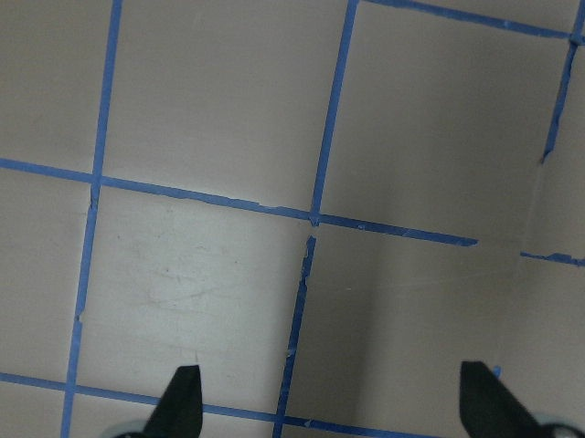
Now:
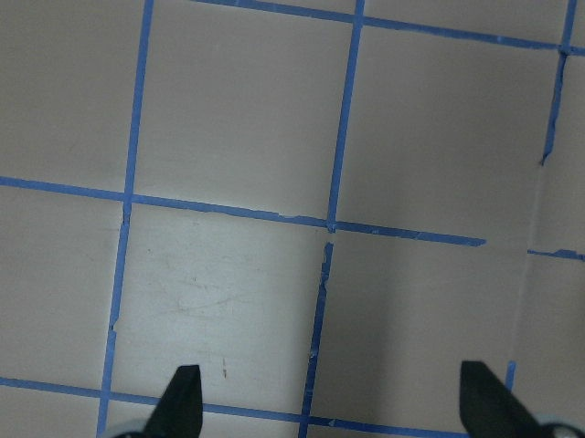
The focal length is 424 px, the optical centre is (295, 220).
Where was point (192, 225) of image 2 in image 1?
[165, 213]
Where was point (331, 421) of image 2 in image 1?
[307, 421]
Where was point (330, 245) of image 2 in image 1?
[312, 240]
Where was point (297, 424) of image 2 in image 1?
[271, 424]
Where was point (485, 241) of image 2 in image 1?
[477, 241]
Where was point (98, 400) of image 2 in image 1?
[63, 393]
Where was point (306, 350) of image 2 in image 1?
[284, 349]
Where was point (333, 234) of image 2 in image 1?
[316, 228]
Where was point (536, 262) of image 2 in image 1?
[528, 265]
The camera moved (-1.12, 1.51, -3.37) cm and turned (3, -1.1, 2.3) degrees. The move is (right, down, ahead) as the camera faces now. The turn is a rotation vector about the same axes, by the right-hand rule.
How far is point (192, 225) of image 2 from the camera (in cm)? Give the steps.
In image 1: (165, 213)
Lens distortion: small
With the camera's turn undone = (165, 213) rotated by (-3, 1.1, -2.3) degrees = (174, 240)
Parallax in x = 174 - 192 = -18 px
Pixels from centre = 174 - 295 = -121 px
Depth = (focal length * move right - pixels from centre * move ahead) / parallax = (424 * (-1.12) - (-121) * (-3.37)) / (-18) = (-474.88 - 407.77) / (-18) = -882.65 / (-18) = 49.0 cm
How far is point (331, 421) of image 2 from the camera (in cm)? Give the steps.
In image 1: (307, 421)
Lens distortion: small
With the camera's turn undone = (307, 421) rotated by (-3, 1.1, -2.3) degrees = (324, 448)
Parallax in y = 448 - 421 = 27 px
Pixels from centre = 448 - 220 = 228 px
Depth = (focal length * move down - pixels from centre * move ahead) / parallax = (424 * 1.51 - 228 * (-3.37)) / 27 = (640.24 - (-768.36)) / 27 = 1408.6 / 27 = 52.2 cm
